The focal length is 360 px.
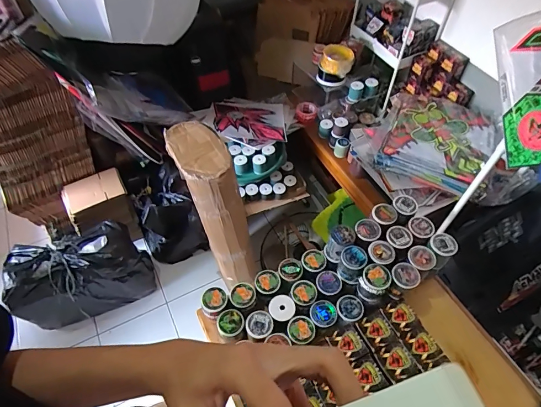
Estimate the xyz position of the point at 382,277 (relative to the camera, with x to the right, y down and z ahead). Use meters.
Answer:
(0.225, 0.149, 0.723)

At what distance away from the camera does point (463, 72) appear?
1416mm

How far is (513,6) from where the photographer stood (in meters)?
1.25

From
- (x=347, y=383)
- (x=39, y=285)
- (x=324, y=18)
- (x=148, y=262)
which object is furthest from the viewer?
(x=324, y=18)

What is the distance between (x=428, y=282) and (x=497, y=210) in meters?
0.59

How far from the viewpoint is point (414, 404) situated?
18.3 cm

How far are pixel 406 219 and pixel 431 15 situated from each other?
3.295ft

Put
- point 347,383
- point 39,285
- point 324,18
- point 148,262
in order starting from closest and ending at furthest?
point 347,383, point 39,285, point 148,262, point 324,18

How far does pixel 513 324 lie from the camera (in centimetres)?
138.8

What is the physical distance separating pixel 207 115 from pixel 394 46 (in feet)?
2.77

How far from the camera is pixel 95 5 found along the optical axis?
1.43 metres

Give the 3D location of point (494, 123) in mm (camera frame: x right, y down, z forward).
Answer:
(833, -299, 1338)

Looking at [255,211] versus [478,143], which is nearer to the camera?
[478,143]

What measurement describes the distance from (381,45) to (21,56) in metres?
1.35

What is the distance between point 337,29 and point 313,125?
22.16 inches

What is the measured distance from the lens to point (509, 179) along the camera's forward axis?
1318mm

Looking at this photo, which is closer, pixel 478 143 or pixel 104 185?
pixel 478 143

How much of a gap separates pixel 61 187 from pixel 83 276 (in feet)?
1.71

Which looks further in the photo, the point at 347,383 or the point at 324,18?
the point at 324,18

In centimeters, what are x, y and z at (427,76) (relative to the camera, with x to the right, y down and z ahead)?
(64.3, -51.9, 147.3)

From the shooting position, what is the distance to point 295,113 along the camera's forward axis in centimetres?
167.3

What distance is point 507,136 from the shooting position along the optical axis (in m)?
0.95

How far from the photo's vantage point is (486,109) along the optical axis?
136.5cm
